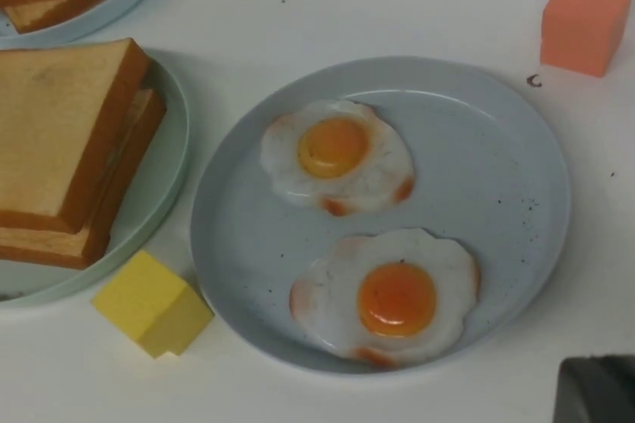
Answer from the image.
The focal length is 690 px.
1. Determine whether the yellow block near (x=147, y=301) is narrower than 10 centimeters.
yes
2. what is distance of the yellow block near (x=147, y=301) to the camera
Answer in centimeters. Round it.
32 centimeters
